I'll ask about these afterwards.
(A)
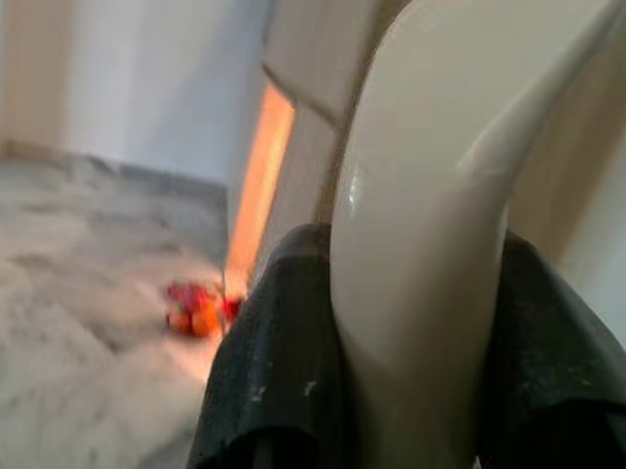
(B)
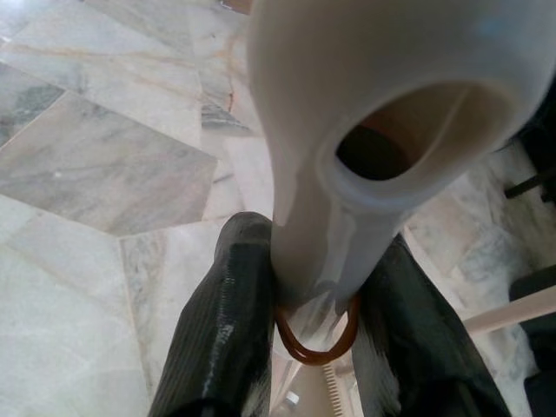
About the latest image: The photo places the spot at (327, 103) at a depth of 70 mm.
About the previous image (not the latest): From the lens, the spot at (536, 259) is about 69 mm away.
